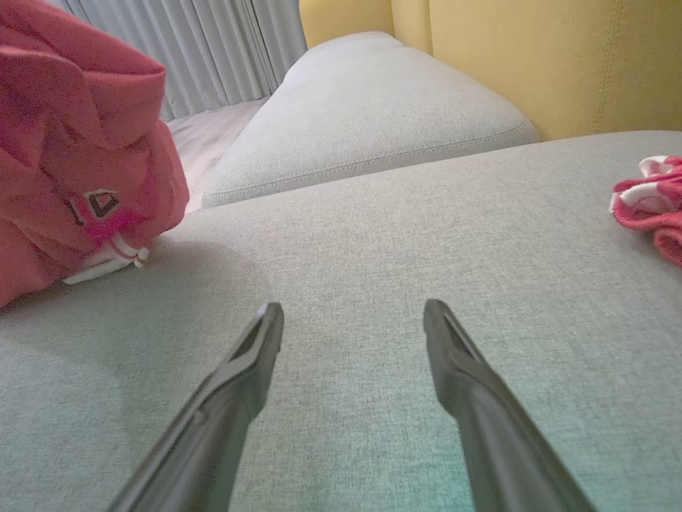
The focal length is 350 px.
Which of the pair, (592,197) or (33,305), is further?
(33,305)

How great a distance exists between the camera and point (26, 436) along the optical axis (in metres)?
0.172

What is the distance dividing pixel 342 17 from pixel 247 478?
2.823 m

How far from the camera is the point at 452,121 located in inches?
21.40

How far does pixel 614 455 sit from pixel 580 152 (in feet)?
0.924

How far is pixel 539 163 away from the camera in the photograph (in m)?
0.305

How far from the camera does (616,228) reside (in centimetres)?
20.8

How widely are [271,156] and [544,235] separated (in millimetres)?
467

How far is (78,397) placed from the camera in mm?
185

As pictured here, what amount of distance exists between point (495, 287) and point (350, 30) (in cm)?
272.4

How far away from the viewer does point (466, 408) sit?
0.074 metres

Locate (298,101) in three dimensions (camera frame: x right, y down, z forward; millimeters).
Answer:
(-95, -346, 817)

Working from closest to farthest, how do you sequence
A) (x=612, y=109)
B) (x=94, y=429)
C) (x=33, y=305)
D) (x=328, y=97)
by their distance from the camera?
(x=94, y=429), (x=33, y=305), (x=612, y=109), (x=328, y=97)

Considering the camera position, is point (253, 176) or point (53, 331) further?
point (253, 176)

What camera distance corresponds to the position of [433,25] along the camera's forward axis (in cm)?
130.0

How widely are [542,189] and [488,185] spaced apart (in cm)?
4.0

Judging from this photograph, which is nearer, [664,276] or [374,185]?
[664,276]

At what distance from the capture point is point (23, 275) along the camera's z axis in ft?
0.851

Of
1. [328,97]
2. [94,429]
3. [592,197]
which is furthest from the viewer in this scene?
[328,97]

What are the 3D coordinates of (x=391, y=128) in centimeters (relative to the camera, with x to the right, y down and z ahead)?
(7.8, -19.7, 55.9)

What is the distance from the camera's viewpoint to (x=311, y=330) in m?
0.187

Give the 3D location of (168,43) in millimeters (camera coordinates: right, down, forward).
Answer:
(-1550, -1913, 3286)

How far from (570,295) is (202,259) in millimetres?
247
